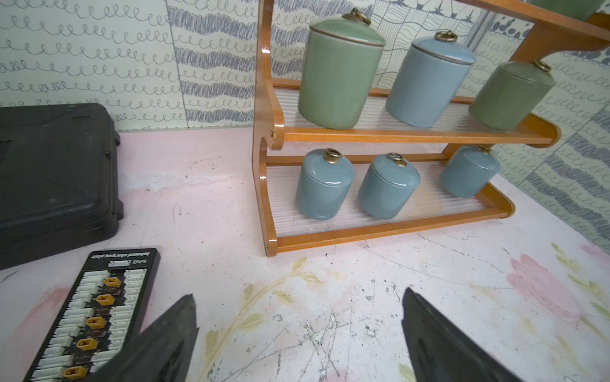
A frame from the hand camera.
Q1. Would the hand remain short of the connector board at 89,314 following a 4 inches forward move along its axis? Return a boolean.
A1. false

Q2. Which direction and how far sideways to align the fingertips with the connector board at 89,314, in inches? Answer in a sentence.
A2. The lateral move that lines the hand up with the connector board at 89,314 is 7.9 inches left.

